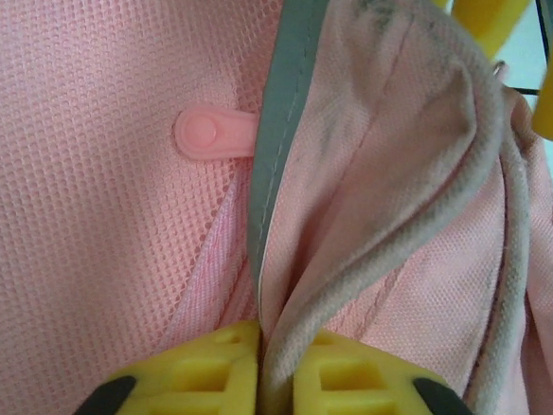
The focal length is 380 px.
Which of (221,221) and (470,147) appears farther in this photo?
(221,221)

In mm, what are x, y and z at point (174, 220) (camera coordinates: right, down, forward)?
(-25, 3, 91)

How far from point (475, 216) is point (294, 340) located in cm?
5.9

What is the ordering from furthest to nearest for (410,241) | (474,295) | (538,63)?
(538,63), (474,295), (410,241)

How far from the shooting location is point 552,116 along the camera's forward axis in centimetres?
10.0

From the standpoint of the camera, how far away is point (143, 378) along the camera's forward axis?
6.4 cm

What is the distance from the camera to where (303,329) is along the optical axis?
0.220ft

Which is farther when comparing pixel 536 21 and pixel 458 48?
pixel 536 21

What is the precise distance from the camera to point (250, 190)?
0.09m

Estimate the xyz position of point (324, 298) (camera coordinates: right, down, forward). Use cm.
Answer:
(0.9, 1.7, 6.8)

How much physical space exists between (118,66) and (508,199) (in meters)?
0.10

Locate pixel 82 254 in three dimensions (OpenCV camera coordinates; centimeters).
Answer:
(-4.6, 1.1, 8.8)

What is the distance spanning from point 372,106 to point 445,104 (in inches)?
0.67

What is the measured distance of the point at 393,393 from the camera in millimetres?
61

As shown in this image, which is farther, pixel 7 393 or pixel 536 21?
pixel 536 21

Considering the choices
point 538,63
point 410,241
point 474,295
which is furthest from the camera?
point 538,63

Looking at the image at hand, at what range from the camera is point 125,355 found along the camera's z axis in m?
0.09

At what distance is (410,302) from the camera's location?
0.09 meters

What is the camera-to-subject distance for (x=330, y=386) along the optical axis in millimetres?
72

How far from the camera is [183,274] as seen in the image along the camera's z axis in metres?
0.09

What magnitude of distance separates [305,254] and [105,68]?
0.07 meters

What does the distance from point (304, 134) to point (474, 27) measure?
0.05 m

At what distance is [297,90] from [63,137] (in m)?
0.06
